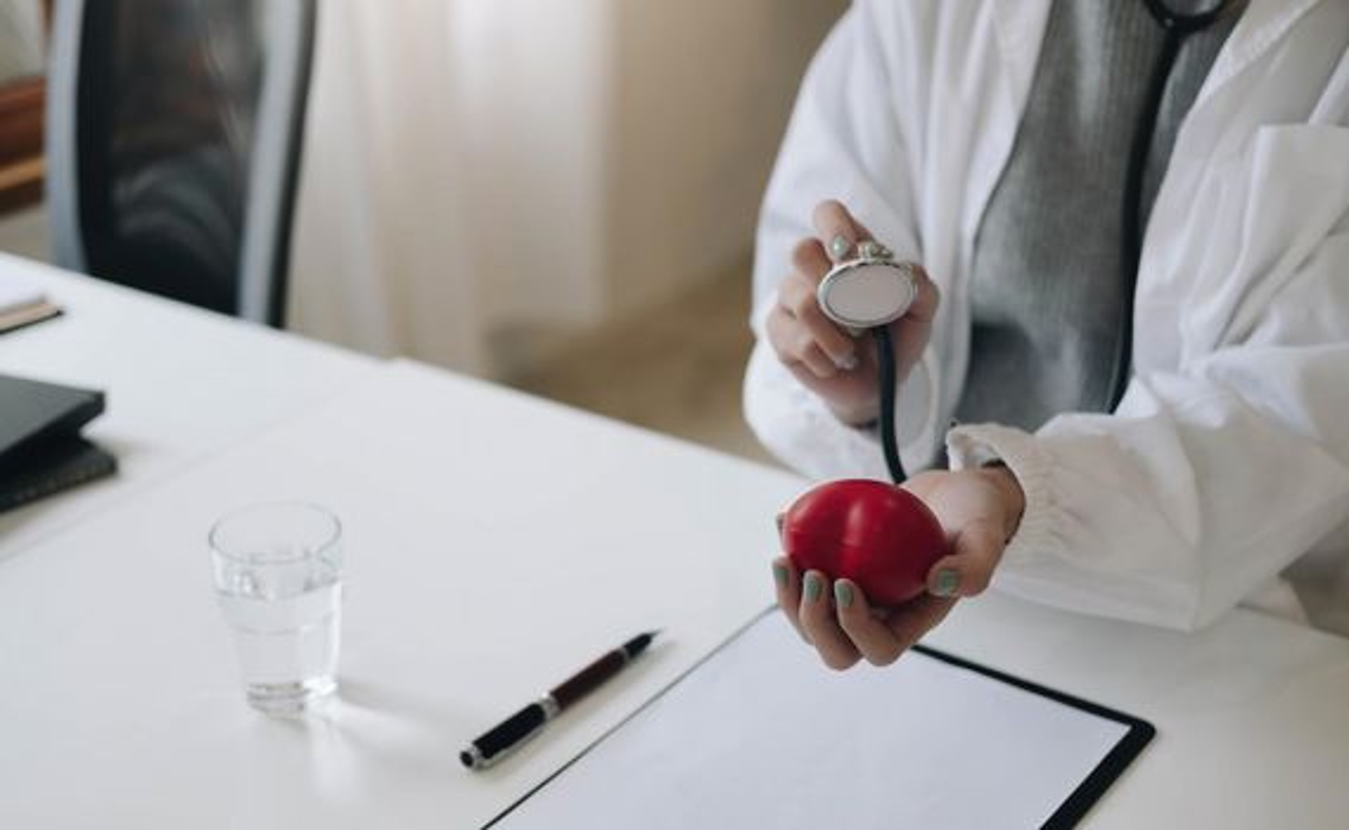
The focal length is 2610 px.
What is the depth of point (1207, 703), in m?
1.260
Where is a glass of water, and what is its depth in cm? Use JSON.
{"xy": [280, 601], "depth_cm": 127.5}
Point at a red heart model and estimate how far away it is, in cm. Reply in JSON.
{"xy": [866, 537], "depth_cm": 117.1}
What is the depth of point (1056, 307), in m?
1.553
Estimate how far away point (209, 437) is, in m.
1.537
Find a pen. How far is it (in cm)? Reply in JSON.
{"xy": [551, 705], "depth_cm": 125.3}
